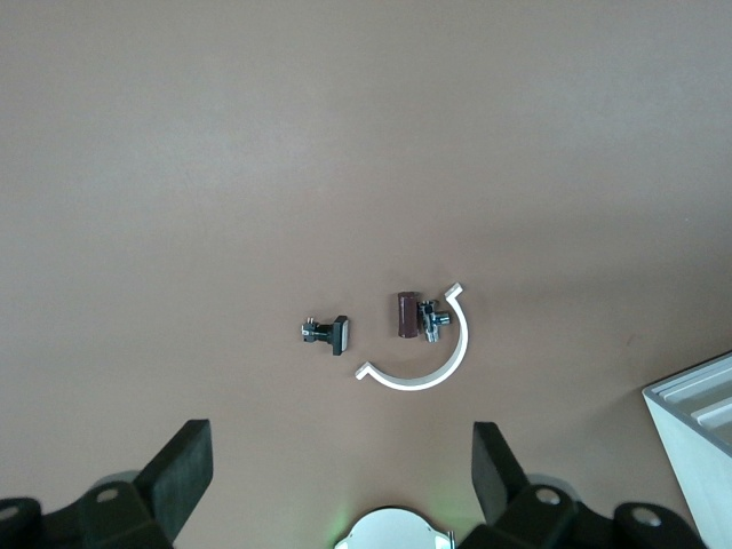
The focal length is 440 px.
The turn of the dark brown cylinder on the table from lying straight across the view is 89 degrees.
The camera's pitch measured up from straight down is 12 degrees.
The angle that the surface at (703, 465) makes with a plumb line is 1 degree.
